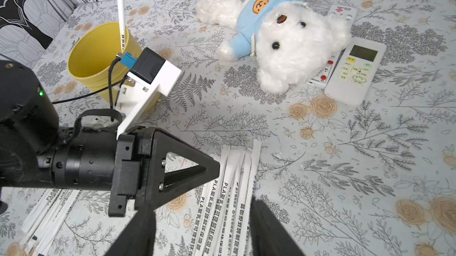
Is the white remote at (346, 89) located left or right of the gripper in the camera view? Format: JSON Answer: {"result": "right"}
If the gripper moves 0.6 m forward, will its fingertips undershoot the white remote? Format: JSON Answer: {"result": false}
